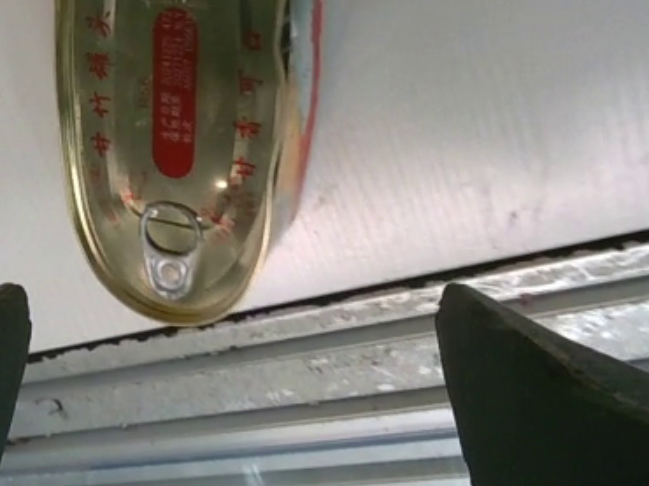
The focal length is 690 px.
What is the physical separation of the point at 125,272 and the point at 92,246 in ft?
0.046

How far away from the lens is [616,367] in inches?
4.08

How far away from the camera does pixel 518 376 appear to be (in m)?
0.113

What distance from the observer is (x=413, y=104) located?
0.218 meters

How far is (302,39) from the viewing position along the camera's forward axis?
0.630 feet

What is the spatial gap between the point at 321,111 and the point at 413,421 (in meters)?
0.122

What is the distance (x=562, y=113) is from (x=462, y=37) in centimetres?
3.7

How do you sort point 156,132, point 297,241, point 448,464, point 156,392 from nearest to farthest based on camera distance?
point 156,132, point 297,241, point 448,464, point 156,392

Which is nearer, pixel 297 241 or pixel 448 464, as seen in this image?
pixel 297 241

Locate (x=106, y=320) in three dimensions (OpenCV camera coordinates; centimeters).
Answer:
(-9.3, 3.3, 28.5)

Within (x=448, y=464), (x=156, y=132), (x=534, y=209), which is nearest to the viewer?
(x=156, y=132)

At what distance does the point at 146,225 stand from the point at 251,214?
36 millimetres

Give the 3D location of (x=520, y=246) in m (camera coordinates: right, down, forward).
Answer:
(0.062, 0.001, 0.229)

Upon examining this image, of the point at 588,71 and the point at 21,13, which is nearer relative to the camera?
the point at 588,71

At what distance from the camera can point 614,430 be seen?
0.283 ft

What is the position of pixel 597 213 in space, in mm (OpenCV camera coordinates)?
(82, -9, 219)

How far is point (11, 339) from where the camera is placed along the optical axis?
130 mm

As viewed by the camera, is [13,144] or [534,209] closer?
[534,209]

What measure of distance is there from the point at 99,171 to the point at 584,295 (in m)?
0.159

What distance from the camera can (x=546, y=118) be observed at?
0.691 feet

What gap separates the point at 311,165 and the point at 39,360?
0.544 feet

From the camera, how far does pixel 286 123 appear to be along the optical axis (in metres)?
0.191

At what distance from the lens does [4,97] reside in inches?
9.98
